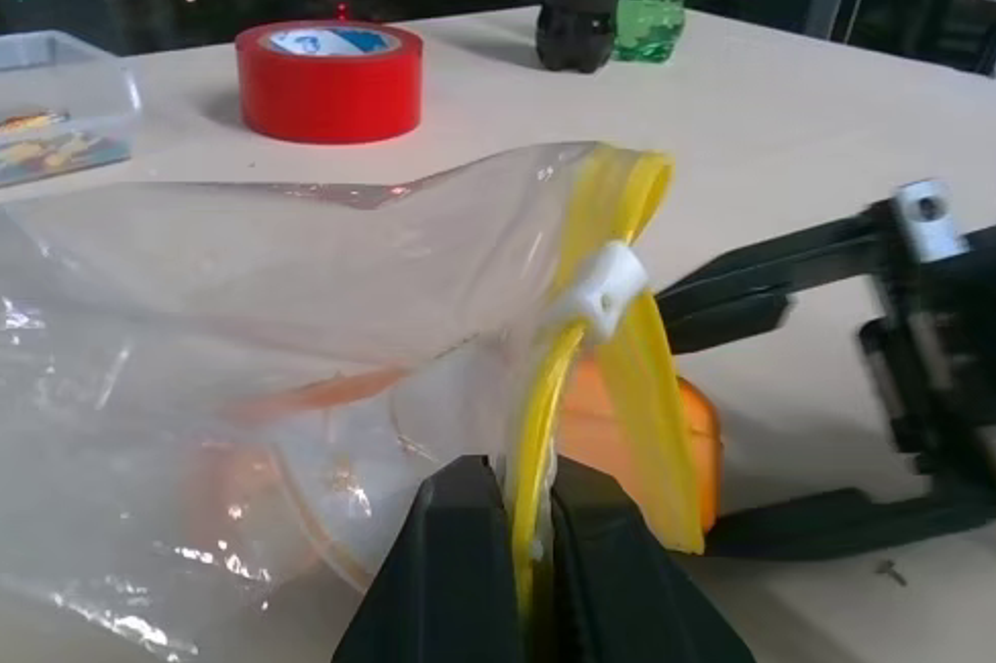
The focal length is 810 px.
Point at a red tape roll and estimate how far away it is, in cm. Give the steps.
Pixel: (337, 82)
Opposite edges: (239, 81), (419, 81)
Size in pixels = 419 - 239 = 180 px
Physical size ≈ 10.0 cm
Distance from the camera = focal length · physical size / size in pixels = 810 · 10.0 / 180 = 45.0 cm
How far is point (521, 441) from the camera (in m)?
0.081
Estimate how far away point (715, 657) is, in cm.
6.4
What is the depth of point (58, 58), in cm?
42.9
